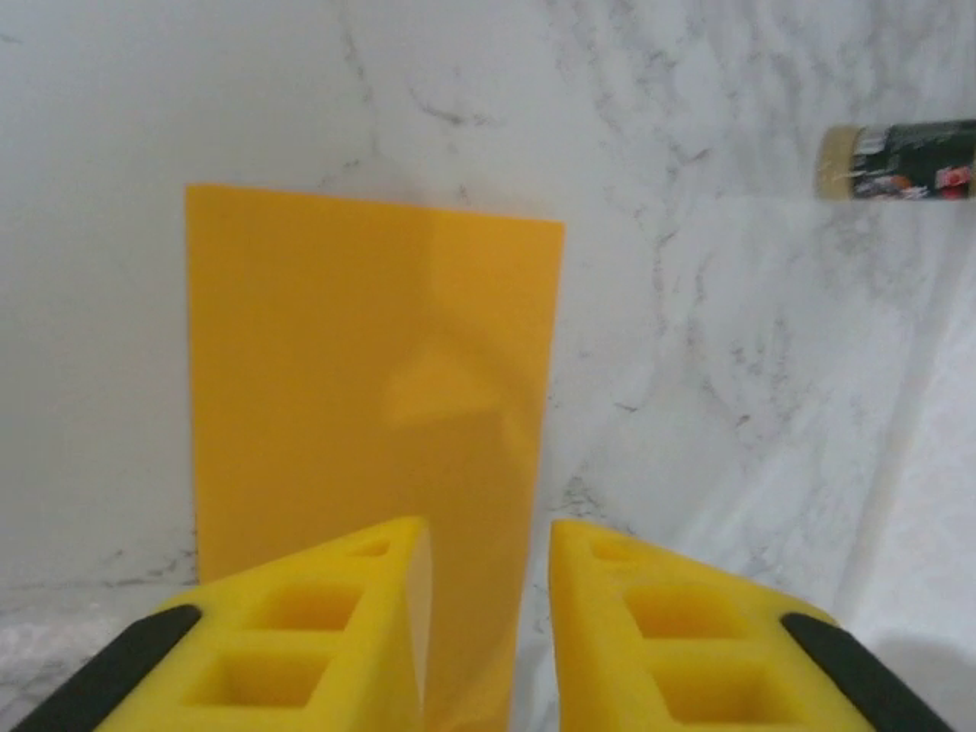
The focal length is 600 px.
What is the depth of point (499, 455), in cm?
17.2
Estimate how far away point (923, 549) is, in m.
0.612
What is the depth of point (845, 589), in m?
0.629
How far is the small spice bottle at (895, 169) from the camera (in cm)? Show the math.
Physical size ≈ 3.5 cm
Edge pixels: (895, 125), (895, 199)
Apparent size = 199 - 125 = 74 px
Depth = focal length × physical size / apparent size = 600 × 3.5 / 74 = 28.4 cm
